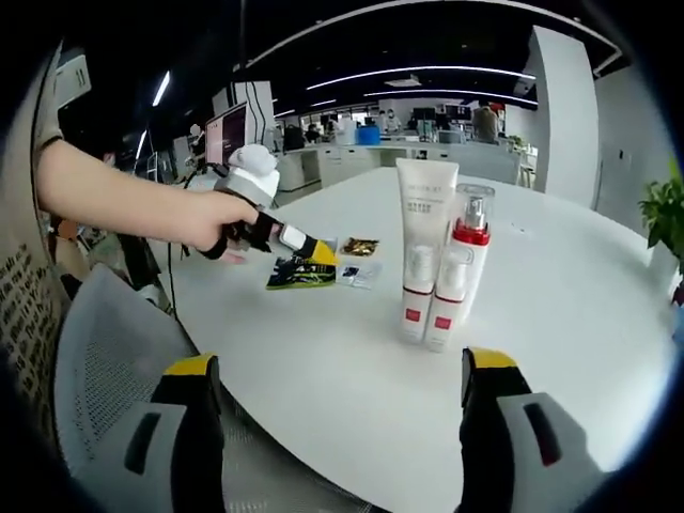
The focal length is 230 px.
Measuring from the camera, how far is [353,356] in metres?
0.231

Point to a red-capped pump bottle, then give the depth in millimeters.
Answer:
(459, 273), 165 millimeters

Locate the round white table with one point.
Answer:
(556, 322)

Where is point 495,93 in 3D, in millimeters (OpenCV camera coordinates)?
(3584, -3748, 3225)

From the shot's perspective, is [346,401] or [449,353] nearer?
[346,401]

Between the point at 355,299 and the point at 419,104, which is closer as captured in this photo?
the point at 355,299

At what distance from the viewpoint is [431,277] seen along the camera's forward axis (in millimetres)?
183

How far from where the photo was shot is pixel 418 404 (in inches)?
6.69

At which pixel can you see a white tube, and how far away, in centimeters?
[421,247], 18.7 centimeters

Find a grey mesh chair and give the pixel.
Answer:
(96, 374)

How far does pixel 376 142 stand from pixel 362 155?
331mm

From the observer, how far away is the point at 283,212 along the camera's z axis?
67.5 cm

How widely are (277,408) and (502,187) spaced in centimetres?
104.6

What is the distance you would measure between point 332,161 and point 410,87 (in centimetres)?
360.2

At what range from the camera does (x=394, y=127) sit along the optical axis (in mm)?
4678

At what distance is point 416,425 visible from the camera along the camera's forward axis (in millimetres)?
151

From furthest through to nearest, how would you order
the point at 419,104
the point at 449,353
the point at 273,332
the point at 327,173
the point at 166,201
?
the point at 419,104 > the point at 327,173 > the point at 273,332 > the point at 449,353 > the point at 166,201

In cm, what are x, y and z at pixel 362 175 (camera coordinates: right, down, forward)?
(10.4, -37.0, 100.0)

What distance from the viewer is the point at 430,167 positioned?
0.185 metres

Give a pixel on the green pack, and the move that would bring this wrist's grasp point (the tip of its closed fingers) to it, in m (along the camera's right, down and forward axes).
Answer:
[300,275], offset (-0.078, -0.022, 0.244)

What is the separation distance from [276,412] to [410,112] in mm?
5872

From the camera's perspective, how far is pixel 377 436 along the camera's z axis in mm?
149
